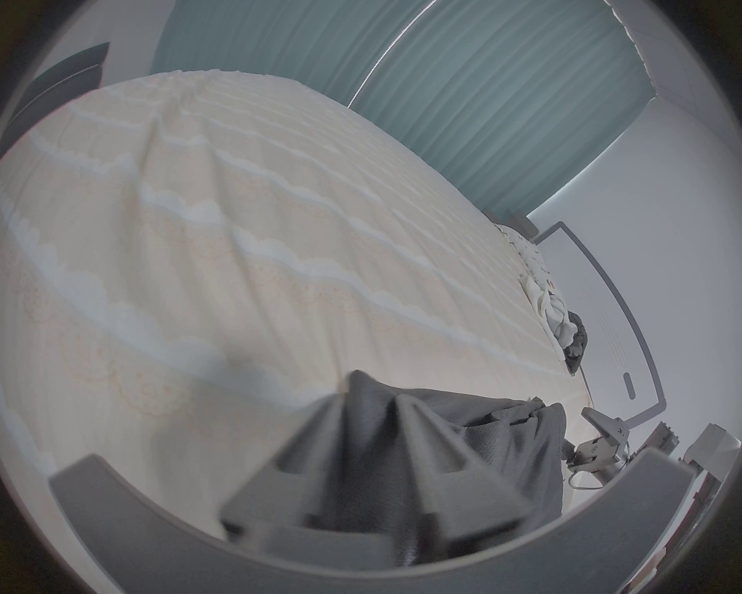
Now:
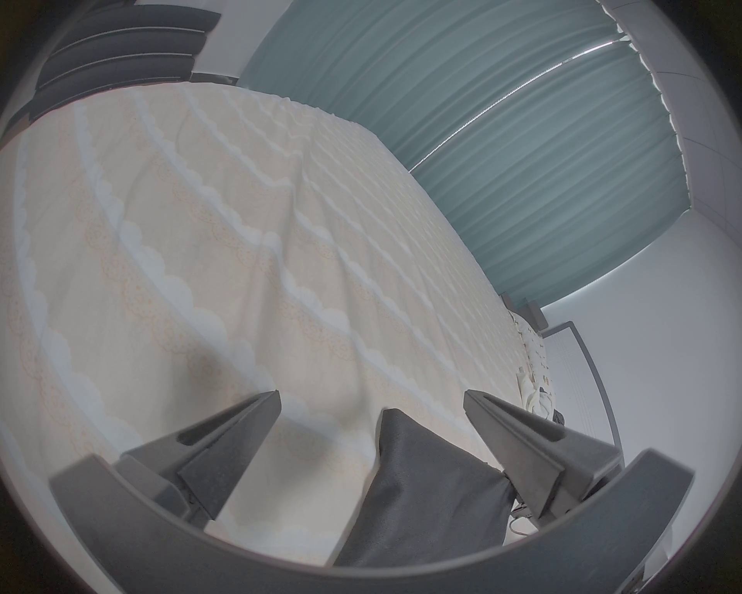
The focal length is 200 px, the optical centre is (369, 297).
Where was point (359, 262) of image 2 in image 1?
[250, 158]
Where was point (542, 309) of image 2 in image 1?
[527, 216]
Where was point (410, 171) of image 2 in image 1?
[349, 105]
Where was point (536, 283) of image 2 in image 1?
[516, 190]
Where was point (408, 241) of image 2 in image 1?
[338, 145]
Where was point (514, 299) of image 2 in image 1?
[497, 213]
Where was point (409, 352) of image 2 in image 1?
[343, 242]
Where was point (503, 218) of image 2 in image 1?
[462, 129]
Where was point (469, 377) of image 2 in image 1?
[458, 276]
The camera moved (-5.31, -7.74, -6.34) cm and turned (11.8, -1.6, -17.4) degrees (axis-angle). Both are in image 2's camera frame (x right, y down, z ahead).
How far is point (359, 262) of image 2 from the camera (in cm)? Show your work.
Match in image 1: (250, 158)
Lens distortion: too large to triangulate
Depth ≈ 23.1 cm
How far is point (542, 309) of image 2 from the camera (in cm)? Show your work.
Match in image 1: (527, 216)
Lens distortion: too large to triangulate
Depth ≈ 154.0 cm
